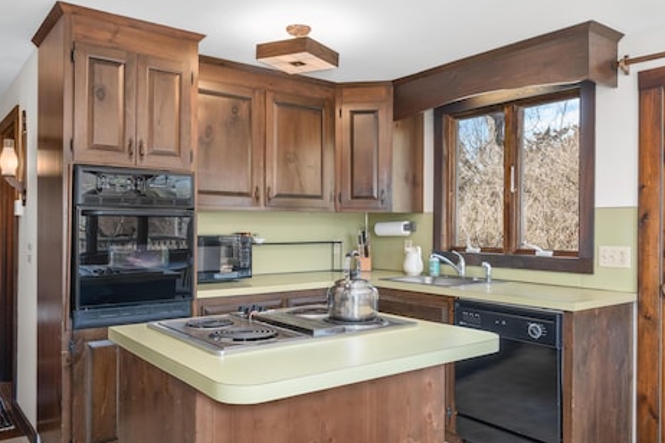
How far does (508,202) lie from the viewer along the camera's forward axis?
3.65m

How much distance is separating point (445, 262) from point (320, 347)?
2414mm

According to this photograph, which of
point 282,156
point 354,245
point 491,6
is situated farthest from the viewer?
point 354,245

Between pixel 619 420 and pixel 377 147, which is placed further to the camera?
pixel 377 147

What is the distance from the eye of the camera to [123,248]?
275 centimetres

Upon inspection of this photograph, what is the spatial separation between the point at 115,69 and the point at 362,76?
174cm

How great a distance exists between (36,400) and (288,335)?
6.90 feet

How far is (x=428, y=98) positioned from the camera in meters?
3.78

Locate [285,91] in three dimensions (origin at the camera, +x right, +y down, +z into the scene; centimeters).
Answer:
(-32, -88, 379)

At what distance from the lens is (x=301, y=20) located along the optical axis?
2843mm

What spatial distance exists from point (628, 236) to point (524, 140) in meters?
0.86

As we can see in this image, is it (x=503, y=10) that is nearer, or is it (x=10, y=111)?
(x=503, y=10)

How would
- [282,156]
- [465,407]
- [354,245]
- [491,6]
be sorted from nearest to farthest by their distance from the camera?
[491,6] < [465,407] < [282,156] < [354,245]

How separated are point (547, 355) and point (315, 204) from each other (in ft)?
5.85

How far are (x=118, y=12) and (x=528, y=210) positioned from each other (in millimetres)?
2602

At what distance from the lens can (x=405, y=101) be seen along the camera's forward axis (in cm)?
396

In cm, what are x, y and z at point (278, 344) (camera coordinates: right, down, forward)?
(-16, 36, 164)

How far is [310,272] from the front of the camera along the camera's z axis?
4323 mm

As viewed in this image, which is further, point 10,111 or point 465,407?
point 10,111

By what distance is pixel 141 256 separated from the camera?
2821 mm

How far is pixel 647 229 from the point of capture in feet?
9.94

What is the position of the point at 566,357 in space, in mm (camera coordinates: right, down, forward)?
(1099, 641, 2752)

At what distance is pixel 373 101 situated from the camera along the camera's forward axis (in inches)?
159
